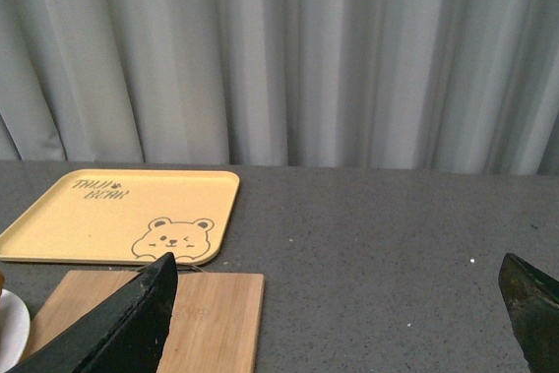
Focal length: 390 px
Prompt: What move in the gripper's own frame would carry the fingertips to the round white plate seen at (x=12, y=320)? Measure in centimetres. Roughly is fine. Don't use digits.
Response: thirty centimetres left; twenty-six centimetres down; nineteen centimetres forward

Prompt: In this picture, how far from the camera is the bamboo cutting board seen at (x=206, y=364)? Measure in centimetres. Roughly is fine. Don't use digits.
Response: thirty-six centimetres

Prompt: How far is the bamboo cutting board seen at (x=206, y=364) displaced vertically from the end effector's aim, in the end effector frame? Measure in centimetres. Roughly is fine. Don't use digits.
Response: twenty-six centimetres down

